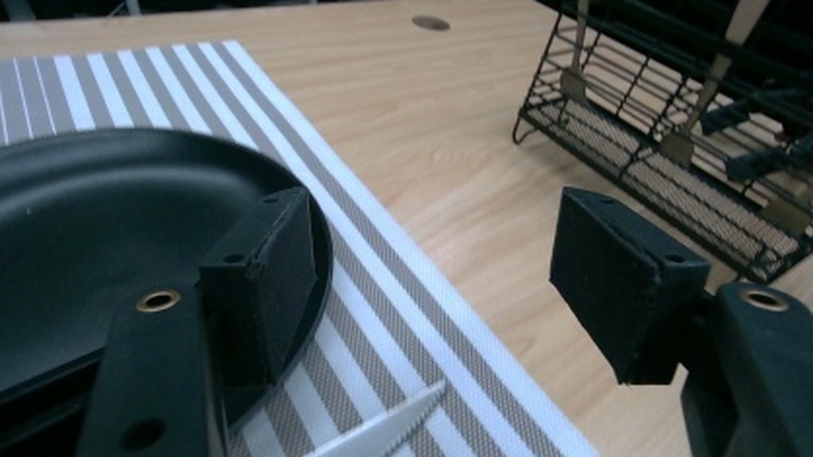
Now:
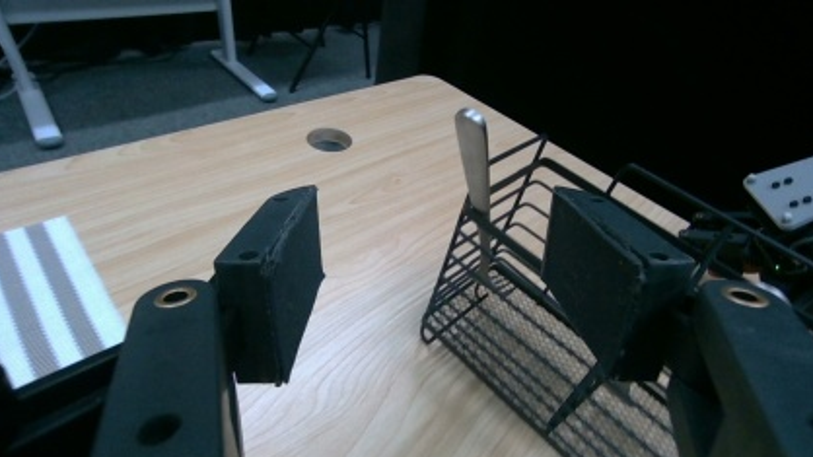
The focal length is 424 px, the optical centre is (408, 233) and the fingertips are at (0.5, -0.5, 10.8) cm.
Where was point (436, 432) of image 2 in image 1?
[525, 189]
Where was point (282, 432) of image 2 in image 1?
[409, 169]
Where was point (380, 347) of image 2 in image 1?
[480, 140]
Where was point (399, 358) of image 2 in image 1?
[495, 148]
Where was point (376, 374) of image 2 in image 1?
[476, 154]
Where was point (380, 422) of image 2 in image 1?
[481, 177]
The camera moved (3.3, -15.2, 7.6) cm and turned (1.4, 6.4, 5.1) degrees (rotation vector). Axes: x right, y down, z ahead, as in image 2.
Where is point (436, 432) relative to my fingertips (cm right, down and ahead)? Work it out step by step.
Same point in image 1: (525, 189)
Lens distortion: small
Without the rotation = (525, 189) rotated by (-1.4, -6.4, -5.1) degrees = (471, 192)
Disparity in y = 192 − 432 = -240 px
Pixels from centre = 192 − 233 = -41 px
Depth = (focal length × move down − pixels from centre × move ahead) ÷ disparity = (424 × (-15.2) − (-41) × 7.6) ÷ (-240) = (-6444.8 − (-311.6)) ÷ (-240) = -6133.2 ÷ (-240) = 25.6 cm
Right of the camera = (x − centre x) × depth ÷ focal length = (436 − 408) × 25.6 ÷ 424 = 1.7 cm
Down from the camera = (y − centre y) × depth ÷ focal length = (432 − 233) × 25.6 ÷ 424 = 12.0 cm
From the fingertips = (right, down, depth) − fingertips = (1.7, 12.0, 25.6) − (0.5, -0.5, 10.8) = (1.2, 12.5, 14.8) cm
If I closed now, would that point be between the fingertips? no
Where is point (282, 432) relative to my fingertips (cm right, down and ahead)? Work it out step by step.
Same point in image 1: (409, 169)
Lens distortion: small
Without the rotation = (409, 169) rotated by (-1.4, -6.4, -5.1) degrees = (356, 181)
Disparity in y = 181 − 432 = -251 px
Pixels from centre = 181 − 233 = -52 px
Depth = (focal length × move down − pixels from centre × move ahead) ÷ disparity = (424 × (-15.2) − (-52) × 7.6) ÷ (-251) = (-6444.8 − (-395.2)) ÷ (-251) = -6049.6 ÷ (-251) = 24.1 cm
Right of the camera = (x − centre x) × depth ÷ focal length = (282 − 408) × 24.1 ÷ 424 = -7.2 cm
Down from the camera = (y − centre y) × depth ÷ focal length = (432 − 233) × 24.1 ÷ 424 = 11.3 cm
From the fingertips = (right, down, depth) − fingertips = (-7.2, 11.3, 24.1) − (0.5, -0.5, 10.8) = (-7.7, 11.8, 13.3) cm
If I closed now, would that point be between the fingertips? no
